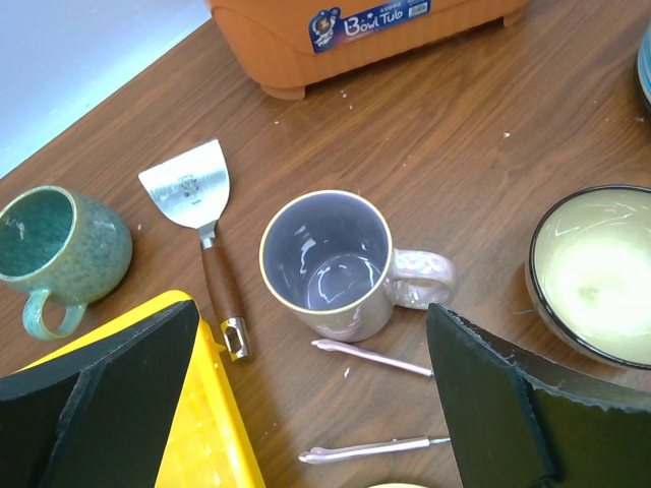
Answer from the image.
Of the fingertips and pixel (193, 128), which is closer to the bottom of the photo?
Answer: the fingertips
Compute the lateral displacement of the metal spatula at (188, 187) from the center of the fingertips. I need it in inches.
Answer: left 5.5 inches
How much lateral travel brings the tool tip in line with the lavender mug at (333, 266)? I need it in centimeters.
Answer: right 1.0 centimeters
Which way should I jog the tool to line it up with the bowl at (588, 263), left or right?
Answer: right
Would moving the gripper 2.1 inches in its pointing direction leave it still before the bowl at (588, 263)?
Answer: yes
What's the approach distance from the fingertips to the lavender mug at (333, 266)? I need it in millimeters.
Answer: 141 millimeters
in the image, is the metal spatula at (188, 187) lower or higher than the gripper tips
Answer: higher
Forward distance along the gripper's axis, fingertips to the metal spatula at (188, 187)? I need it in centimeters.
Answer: 24.1 centimeters
